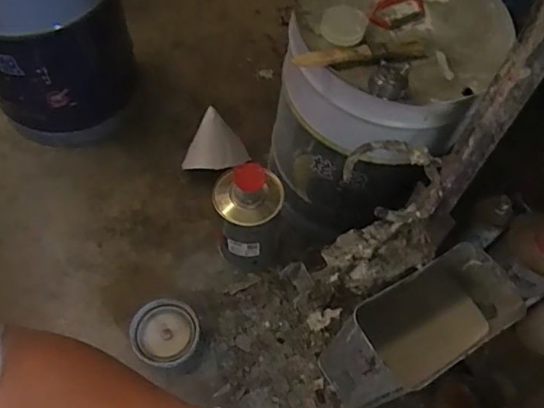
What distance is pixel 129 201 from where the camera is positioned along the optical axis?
2.781 ft

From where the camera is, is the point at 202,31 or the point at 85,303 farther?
the point at 202,31

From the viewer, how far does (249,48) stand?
1045 mm

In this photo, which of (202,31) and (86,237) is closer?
(86,237)

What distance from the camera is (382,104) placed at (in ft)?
1.839

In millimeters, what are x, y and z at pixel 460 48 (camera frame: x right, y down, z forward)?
(223, -180, 614)

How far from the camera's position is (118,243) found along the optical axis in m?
0.811

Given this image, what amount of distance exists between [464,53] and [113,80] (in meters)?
0.563

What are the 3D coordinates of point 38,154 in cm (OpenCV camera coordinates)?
(-41.6, -8.5, 88.6)

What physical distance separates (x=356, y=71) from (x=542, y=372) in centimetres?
50.0

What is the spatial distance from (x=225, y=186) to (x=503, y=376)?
47.8cm

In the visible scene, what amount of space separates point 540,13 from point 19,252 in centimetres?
76.7

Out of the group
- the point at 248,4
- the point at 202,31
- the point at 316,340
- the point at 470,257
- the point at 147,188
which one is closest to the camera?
the point at 470,257

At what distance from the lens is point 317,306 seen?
0.773 meters

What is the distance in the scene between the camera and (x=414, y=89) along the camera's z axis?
21.50 inches

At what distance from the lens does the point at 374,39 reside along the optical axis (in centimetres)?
59.8

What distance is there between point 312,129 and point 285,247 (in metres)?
0.231

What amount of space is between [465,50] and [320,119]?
0.613 feet

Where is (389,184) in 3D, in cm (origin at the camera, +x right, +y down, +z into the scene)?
(16.2, -2.3, 69.0)

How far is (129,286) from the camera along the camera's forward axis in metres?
0.772

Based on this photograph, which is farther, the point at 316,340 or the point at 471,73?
the point at 316,340

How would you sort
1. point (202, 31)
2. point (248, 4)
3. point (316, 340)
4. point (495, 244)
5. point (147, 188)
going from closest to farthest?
point (495, 244) < point (316, 340) < point (147, 188) < point (202, 31) < point (248, 4)

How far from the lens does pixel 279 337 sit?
746mm
